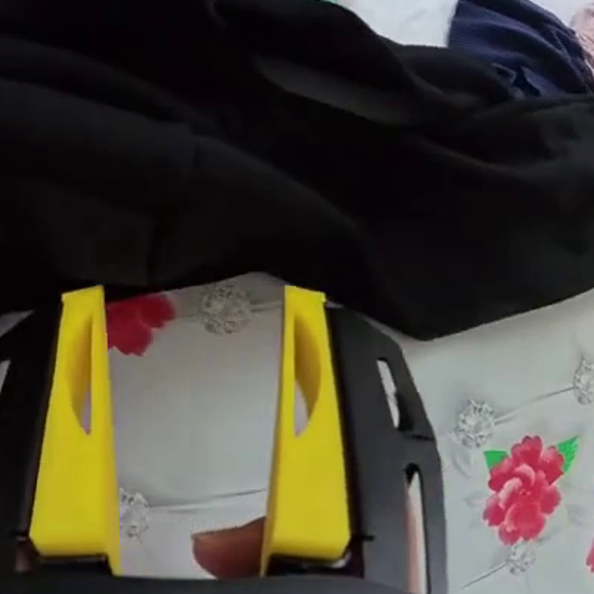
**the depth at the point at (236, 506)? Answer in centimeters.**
28.4 centimeters

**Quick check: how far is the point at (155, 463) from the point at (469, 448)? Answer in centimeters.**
25.5 centimeters

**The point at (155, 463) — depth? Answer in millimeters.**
278 millimeters

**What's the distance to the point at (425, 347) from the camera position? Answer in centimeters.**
33.6 centimeters

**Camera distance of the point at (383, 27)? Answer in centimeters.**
39.4 centimeters

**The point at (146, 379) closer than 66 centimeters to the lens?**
Yes

